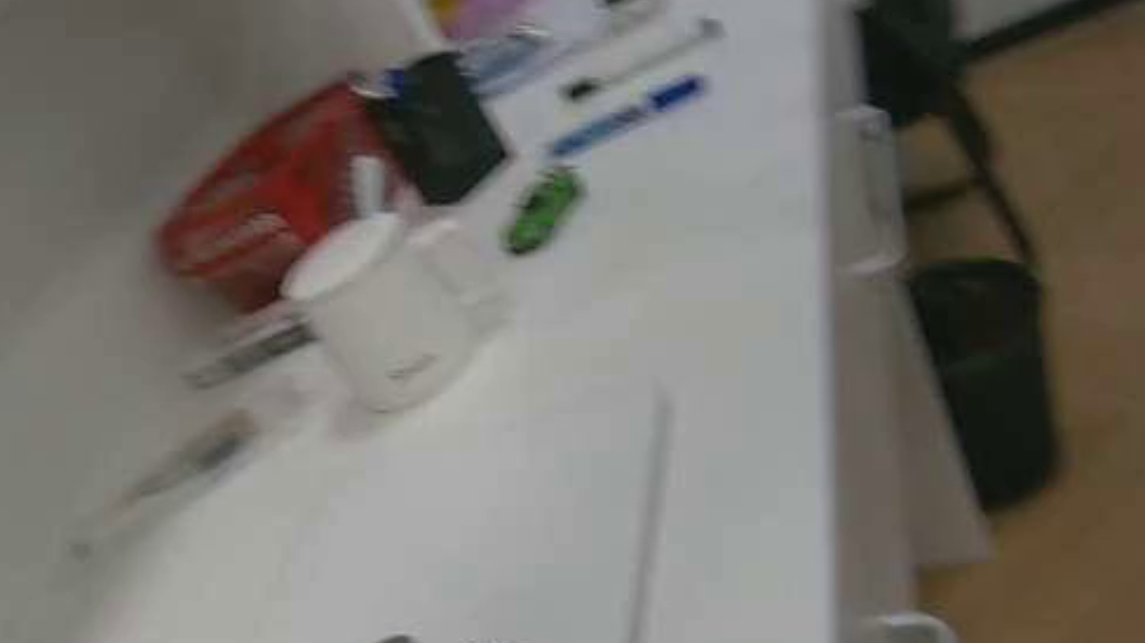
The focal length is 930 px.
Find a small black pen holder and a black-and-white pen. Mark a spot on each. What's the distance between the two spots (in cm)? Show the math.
Small black pen holder: pixel (435, 120), depth: about 77.9 cm
Black-and-white pen: pixel (646, 62), depth: about 81.1 cm
Offset across the image: about 19.7 cm
Depth offset = 81.1 - 77.9 = 3.2 cm
Distance = sqrt(offset across the image^2 + depth offset^2) = sqrt(19.7^2 + 3.2^2) = 20.0 cm
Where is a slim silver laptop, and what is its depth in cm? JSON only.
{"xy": [465, 524], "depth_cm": 44.0}
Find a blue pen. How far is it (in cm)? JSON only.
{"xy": [644, 116], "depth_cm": 72.5}
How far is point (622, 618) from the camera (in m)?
0.345
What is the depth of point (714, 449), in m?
0.400
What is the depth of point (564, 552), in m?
0.388
